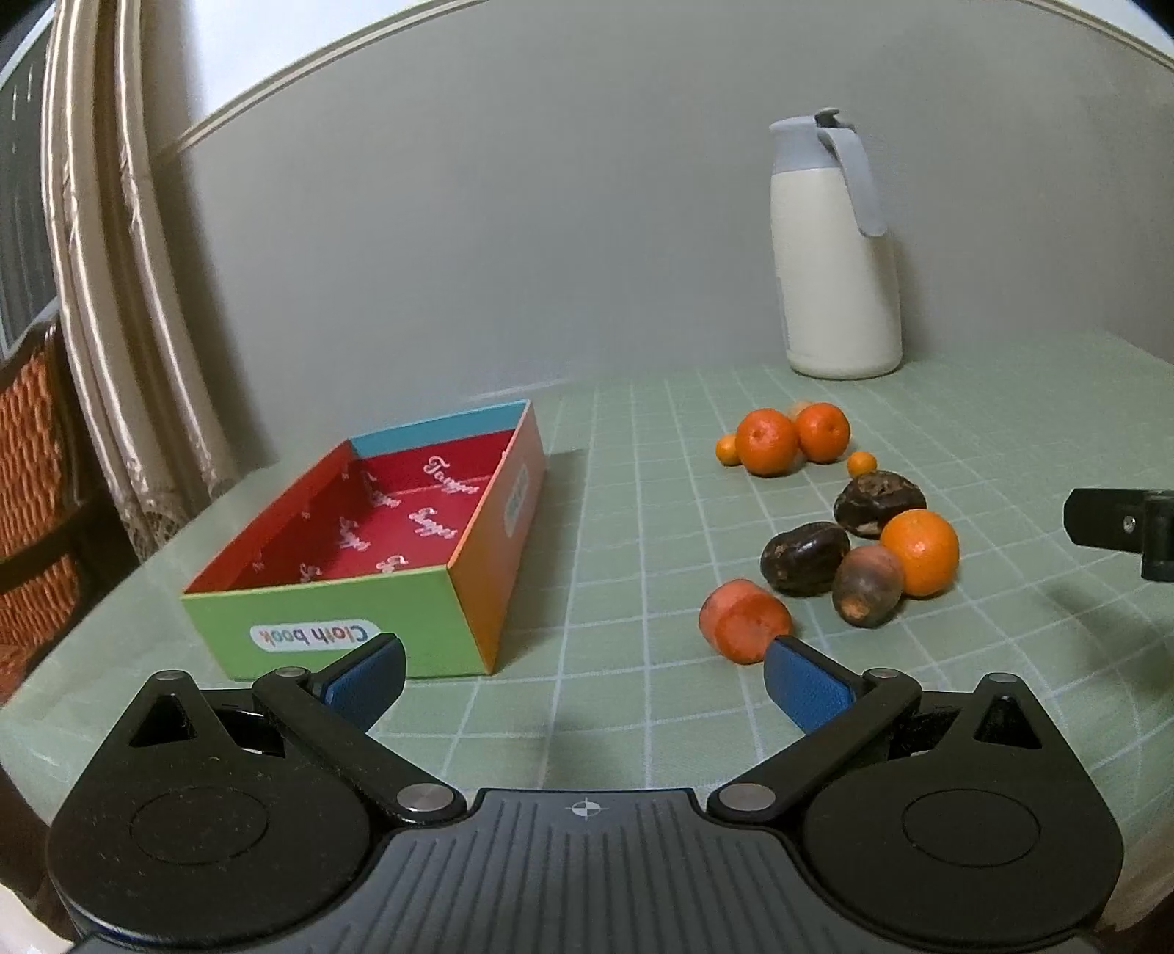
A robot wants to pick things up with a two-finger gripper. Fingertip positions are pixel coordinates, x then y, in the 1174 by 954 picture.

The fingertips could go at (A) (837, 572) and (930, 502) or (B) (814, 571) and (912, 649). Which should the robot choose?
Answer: B

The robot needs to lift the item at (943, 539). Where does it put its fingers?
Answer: [[826, 616], [966, 567]]

